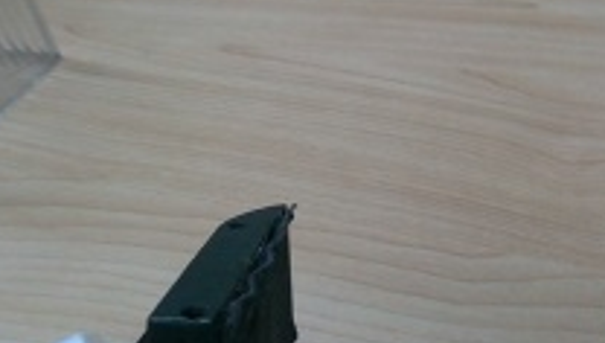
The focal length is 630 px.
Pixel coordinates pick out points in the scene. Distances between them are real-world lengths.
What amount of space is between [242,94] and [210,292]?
21.7 centimetres

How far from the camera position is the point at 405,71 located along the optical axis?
0.918ft

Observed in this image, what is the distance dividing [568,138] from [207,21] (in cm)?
19.1

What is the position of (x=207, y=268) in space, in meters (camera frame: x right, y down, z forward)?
(-0.012, 0.013, 0.083)

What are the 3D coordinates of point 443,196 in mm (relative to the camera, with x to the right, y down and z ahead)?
(51, 9, 224)

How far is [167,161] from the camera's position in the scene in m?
0.27

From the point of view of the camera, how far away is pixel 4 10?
298 mm

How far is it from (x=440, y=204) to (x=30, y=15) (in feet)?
0.68

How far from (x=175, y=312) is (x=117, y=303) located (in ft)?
0.51

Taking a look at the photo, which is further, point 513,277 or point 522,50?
point 522,50

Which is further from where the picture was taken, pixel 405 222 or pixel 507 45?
pixel 507 45

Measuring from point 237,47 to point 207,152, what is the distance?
0.07 metres

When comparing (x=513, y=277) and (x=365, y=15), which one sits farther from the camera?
(x=365, y=15)

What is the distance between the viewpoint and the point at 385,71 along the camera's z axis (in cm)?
28.2

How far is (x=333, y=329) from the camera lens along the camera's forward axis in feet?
0.64

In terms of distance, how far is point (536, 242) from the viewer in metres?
0.20

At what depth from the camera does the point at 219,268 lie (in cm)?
8.2

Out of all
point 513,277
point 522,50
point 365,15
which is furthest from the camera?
point 365,15

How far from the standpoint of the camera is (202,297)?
0.245 ft

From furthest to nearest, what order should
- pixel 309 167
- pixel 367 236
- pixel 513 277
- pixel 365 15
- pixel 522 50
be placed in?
pixel 365 15 → pixel 522 50 → pixel 309 167 → pixel 367 236 → pixel 513 277

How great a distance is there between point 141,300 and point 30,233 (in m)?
0.06

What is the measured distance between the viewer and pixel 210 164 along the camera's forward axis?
259mm

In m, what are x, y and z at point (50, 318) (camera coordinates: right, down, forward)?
(-0.081, 0.049, 0.220)
